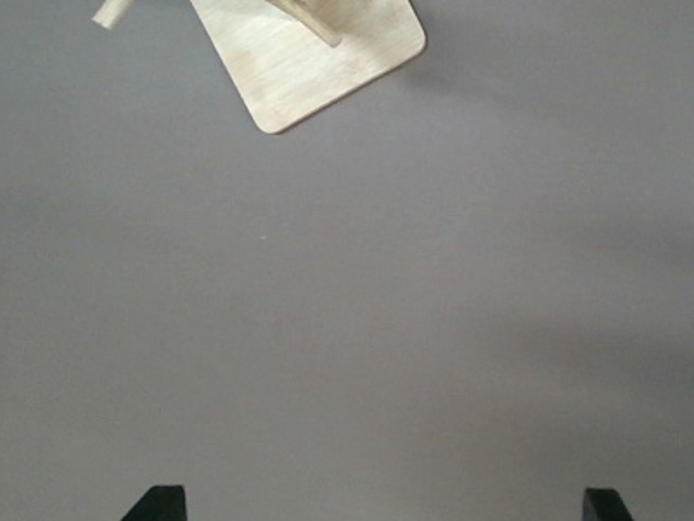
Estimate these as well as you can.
> Give me the direct distance from pixel (475, 232) to pixel (693, 497). Use meters. Round it.
0.31
> Identify whichever of pixel (693, 497) and pixel (16, 251) lies farther from the camera.
pixel (16, 251)
> Compute the depth of pixel (225, 270) in camera coordinates. Use meters. Round it.
0.62
> Could you estimate how far pixel (577, 125) is from the camera (meters)? Round it.
0.53
> Pixel (667, 61) and pixel (16, 251): distance (meters)? Round it.
0.60
> In this picture, how far from the camera is pixel (533, 310) (meters)? Round it.
0.57
> What is the depth value of pixel (667, 61) (meters)? Round it.
0.51
> How far away from the viewer does pixel (475, 232) sit (meters)? Round it.
0.57
